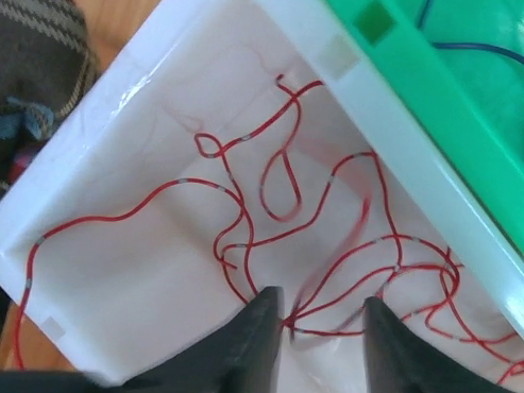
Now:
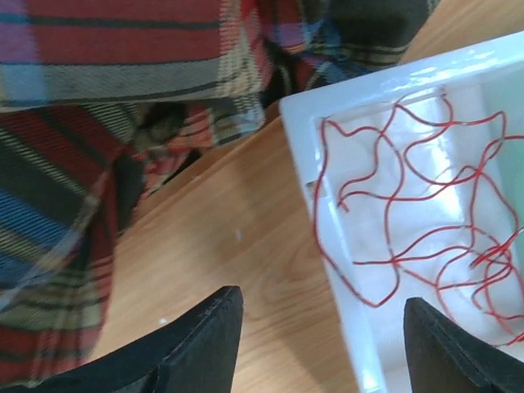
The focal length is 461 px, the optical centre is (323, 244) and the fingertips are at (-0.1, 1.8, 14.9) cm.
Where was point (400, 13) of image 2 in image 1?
[15, 74]
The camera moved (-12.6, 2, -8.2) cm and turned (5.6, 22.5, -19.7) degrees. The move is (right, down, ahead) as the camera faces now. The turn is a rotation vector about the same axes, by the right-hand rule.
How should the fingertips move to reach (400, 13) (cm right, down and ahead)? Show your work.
Match in image 1: (15, 74)
Lens distortion: small
With the camera's turn undone = (15, 74) rotated by (-5.6, -22.5, 19.7) degrees = (-211, -99)
Shift in x = -211 - 400 = -611 px
Pixels from centre = -211 - 323 = -534 px
Depth = (focal length * move right - pixels from centre * move ahead) / shift = (461 * (-12.6) - (-534) * (-8.2)) / (-611) = (-5808.6 - 4378.8) / (-611) = -10187.4 / (-611) = 16.7 cm
Right of the camera = (x - centre x) * depth / focal length = (400 - 323) * 16.7 / 461 = 2.8 cm
Down from the camera = (y - centre y) * depth / focal length = (13 - 244) * 16.7 / 461 = -8.4 cm
Offset = (right, down, depth) - fingertips = (2.8, -8.4, 16.7) - (-0.1, 1.8, 14.9) = (2.9, -10.2, 1.8) cm
Between the fingers? no
